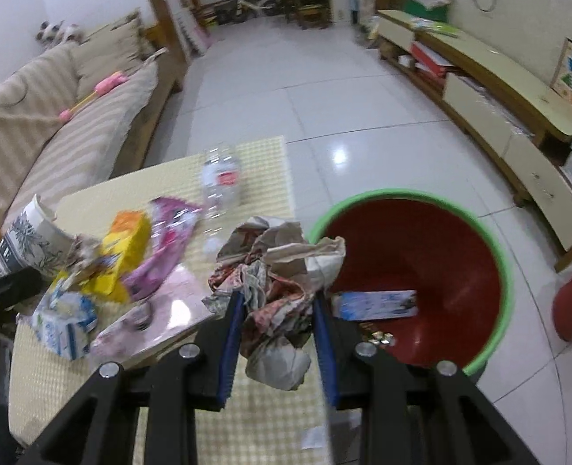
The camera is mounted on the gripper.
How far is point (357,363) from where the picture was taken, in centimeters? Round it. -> I'd estimate 7 cm.
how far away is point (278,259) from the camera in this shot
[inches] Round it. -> That's 5 in.
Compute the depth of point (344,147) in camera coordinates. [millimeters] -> 1096 mm.
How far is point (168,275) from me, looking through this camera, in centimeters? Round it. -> It's about 31 cm away.
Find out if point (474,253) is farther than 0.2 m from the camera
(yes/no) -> yes
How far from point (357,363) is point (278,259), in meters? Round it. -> Roughly 0.06 m.
